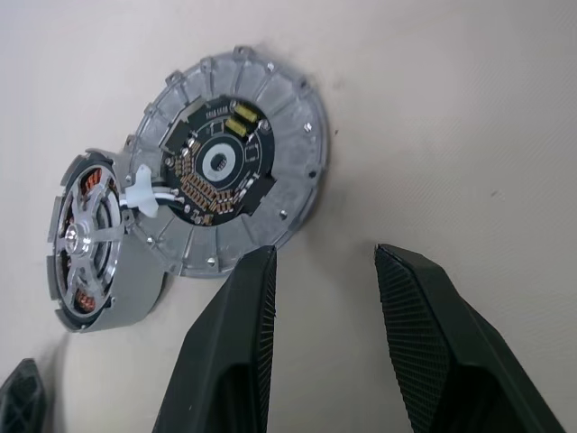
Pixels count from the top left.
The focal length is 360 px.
1. Which is the more faraway one, the spot at pixel column 360, row 164 or the spot at pixel column 170, row 152?
Looking at the spot at pixel column 360, row 164 and the spot at pixel column 170, row 152, the one further back is the spot at pixel column 170, row 152.
2. Could you check which is nearer to the camera, the spot at pixel column 449, row 341 or the lid at column 279, row 135?
Between the spot at pixel column 449, row 341 and the lid at column 279, row 135, the one that comes first in depth is the spot at pixel column 449, row 341.
3. The spot at pixel column 307, row 181 closer than 20 centimeters to the lens?
Yes.
4. Along the viewing direction, how far away is the spot at pixel column 429, row 320? I need it in centimetres.
In camera coordinates, the spot at pixel column 429, row 320 has a depth of 6.5 centimeters.
5. depth of the spot at pixel column 112, row 229
I need it in centimetres.
The spot at pixel column 112, row 229 is at a depth of 15.2 centimeters.
6. Guess how far the spot at pixel column 368, row 54 is from the lens. I need it in centimetres.
The range from the camera to the spot at pixel column 368, row 54 is 11.9 centimeters.
7. The lid at column 279, row 135 and the spot at pixel column 360, row 164: distance? I need it in centimetres.
The distance separating the lid at column 279, row 135 and the spot at pixel column 360, row 164 is roughly 3.0 centimeters.
